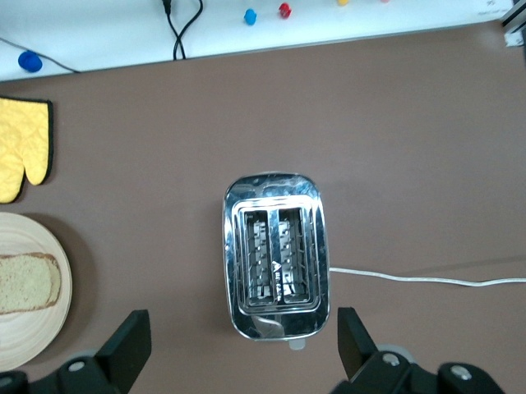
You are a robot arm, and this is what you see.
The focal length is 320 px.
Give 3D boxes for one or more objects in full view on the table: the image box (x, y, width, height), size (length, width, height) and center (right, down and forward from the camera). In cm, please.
silver toaster: [223, 172, 107, 177]; [26.9, 14.7, 18.6]; [2.2, 10.9, 55.4] cm

